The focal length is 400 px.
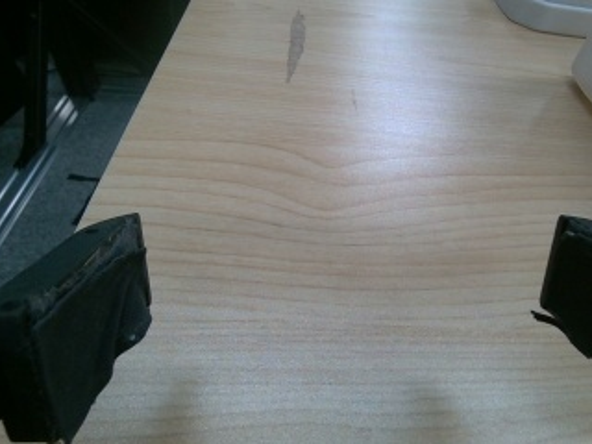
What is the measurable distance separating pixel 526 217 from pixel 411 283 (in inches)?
2.52

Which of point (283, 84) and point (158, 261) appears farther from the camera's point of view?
point (283, 84)

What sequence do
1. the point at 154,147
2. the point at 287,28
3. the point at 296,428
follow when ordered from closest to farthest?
the point at 296,428, the point at 154,147, the point at 287,28

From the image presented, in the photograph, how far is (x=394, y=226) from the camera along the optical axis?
0.154m

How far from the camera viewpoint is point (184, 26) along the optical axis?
24.7cm

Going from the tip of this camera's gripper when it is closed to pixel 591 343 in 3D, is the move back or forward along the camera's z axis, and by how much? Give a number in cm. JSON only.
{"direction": "back", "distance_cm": 3.9}

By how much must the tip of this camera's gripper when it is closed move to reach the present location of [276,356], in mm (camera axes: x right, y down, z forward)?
(-17, 32, 4)

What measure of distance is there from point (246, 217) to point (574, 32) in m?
0.281

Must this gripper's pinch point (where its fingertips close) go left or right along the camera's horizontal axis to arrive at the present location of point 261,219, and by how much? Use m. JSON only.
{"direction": "left", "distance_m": 0.025}

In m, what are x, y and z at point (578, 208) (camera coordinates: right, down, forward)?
(0.120, -0.006, 0.168)

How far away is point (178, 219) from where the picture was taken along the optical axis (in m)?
0.149

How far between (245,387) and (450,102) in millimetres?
179

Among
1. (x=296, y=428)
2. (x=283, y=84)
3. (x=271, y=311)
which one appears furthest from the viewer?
(x=283, y=84)

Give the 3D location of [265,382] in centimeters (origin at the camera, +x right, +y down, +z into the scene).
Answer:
(-0.9, 4.5, 11.3)

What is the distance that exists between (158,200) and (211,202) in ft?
0.066

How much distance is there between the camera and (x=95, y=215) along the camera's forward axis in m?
0.144

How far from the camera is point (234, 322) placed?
0.124 metres

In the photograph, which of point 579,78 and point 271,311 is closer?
point 271,311

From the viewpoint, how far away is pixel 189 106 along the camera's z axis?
19.4 centimetres

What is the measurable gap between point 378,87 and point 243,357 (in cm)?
16.3

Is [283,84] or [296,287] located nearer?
[296,287]

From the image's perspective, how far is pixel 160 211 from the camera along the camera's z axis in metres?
0.150

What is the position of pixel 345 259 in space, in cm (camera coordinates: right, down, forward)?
(1.7, 1.3, 14.2)

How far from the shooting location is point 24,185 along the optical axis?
1135 mm

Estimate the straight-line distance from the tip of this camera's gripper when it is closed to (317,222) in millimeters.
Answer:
40

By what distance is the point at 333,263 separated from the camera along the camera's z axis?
0.140 metres

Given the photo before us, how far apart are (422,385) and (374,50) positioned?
202mm
